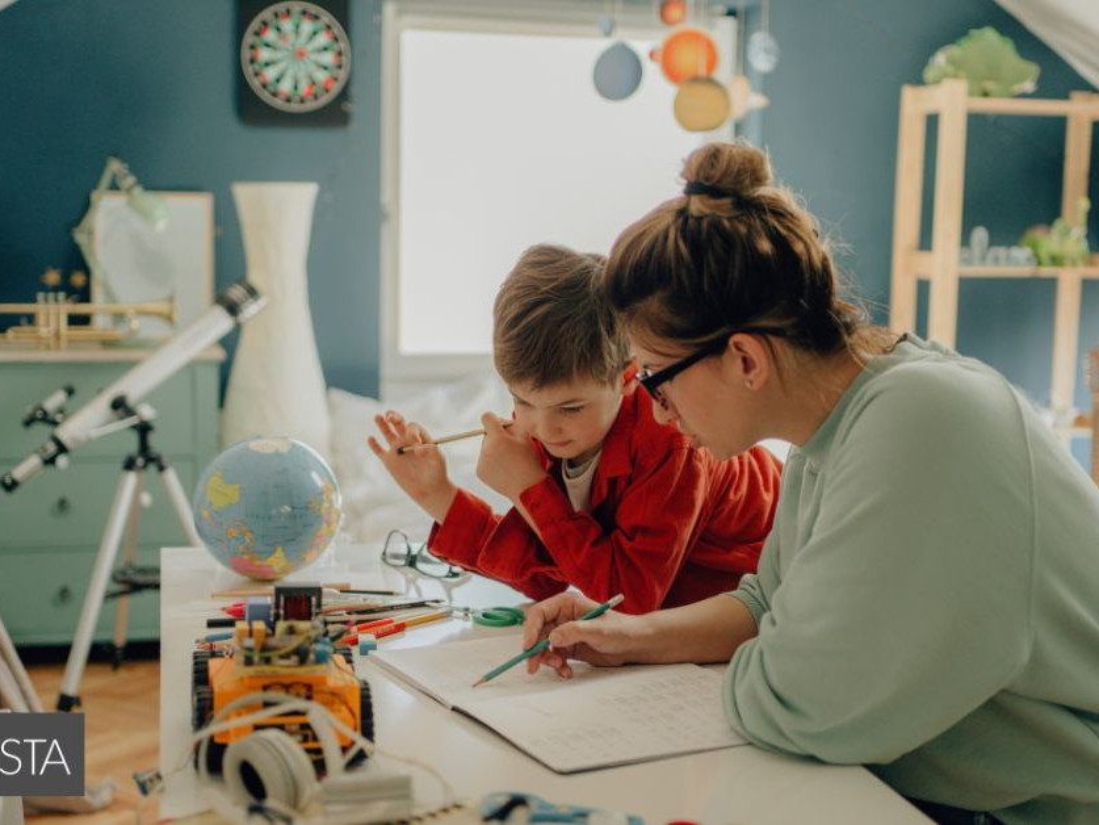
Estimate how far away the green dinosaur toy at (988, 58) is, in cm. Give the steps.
Endpoints: (927, 59), (1038, 84)
Physical size ~ 34.0 cm
Size in pixels = sqrt((1038 - 927)**2 + (84 - 59)**2) = 114 px
Focal length ~ 1420 px
Depth = focal length * physical size / size in pixels = 1420 * 34.0 / 114 = 423.5 cm
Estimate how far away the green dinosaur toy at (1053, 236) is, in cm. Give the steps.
Endpoints: (1019, 243), (1089, 243)
Physical size ~ 21.0 cm
Size in pixels = 1089 - 1019 = 70 px
Depth = focal length * physical size / size in pixels = 1420 * 21.0 / 70 = 426.0 cm
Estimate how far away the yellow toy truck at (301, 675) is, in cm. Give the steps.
Endpoints: (319, 586), (319, 775)
Physical size ~ 17.0 cm
Size in pixels = 775 - 586 = 189 px
Depth = focal length * physical size / size in pixels = 1420 * 17.0 / 189 = 127.7 cm
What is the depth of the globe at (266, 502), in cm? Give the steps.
Endpoints: (192, 510), (341, 510)
Physical size ~ 20.4 cm
Size in pixels = 341 - 192 = 149 px
Depth = focal length * physical size / size in pixels = 1420 * 20.4 / 149 = 194.4 cm
